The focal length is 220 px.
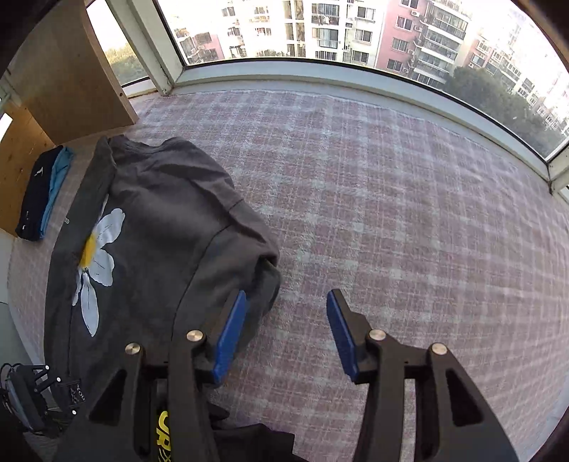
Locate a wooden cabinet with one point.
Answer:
[63, 78]

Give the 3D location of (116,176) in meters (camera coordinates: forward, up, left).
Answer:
(0.265, 0.098, 0.270)

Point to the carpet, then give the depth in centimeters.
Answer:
(409, 213), 20.9 centimeters

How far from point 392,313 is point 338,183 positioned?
5.79 inches

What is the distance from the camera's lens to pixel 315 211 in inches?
8.73

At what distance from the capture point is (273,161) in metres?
0.244

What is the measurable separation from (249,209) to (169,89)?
348 mm

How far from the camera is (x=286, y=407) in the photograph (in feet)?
0.556

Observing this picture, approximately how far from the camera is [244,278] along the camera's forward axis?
0.201 metres

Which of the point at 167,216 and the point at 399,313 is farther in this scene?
the point at 167,216

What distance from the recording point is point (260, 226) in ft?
0.716

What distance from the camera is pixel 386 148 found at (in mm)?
234

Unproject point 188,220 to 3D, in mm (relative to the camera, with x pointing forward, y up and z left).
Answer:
(225, 19, 106)

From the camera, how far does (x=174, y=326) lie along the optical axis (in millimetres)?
194

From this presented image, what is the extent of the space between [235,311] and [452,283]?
223 mm

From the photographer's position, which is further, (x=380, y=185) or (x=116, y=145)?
(x=116, y=145)

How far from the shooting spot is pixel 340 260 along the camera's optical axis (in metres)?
0.206

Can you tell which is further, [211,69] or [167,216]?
[211,69]

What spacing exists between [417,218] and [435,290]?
81 mm
